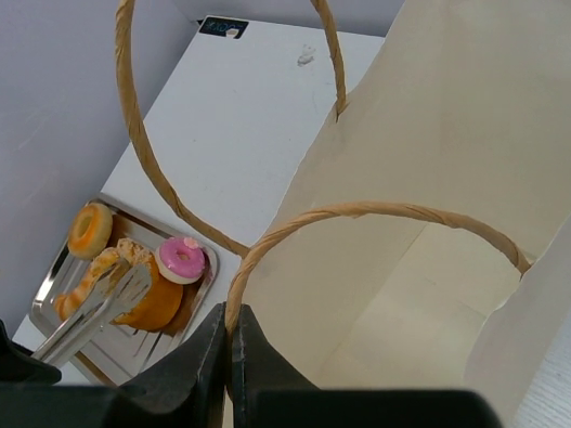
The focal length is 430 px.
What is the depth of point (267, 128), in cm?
62.2
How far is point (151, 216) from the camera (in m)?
0.69
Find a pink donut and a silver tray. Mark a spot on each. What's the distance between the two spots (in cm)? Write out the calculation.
Pink donut: pixel (181, 260), depth ≈ 56.5 cm
Silver tray: pixel (121, 351), depth ≈ 63.0 cm
Offset across the image ≈ 16.7 cm
Depth offset = 63.0 - 56.5 = 6.5 cm
Straight-line distance = √(offset across the image² + depth offset²) = √(16.7² + 6.5²) = 17.9 cm
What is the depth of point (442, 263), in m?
0.44
